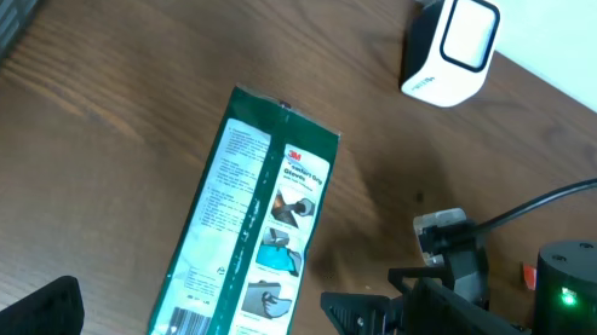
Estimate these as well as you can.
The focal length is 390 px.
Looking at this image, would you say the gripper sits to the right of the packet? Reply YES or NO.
YES
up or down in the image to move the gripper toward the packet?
down
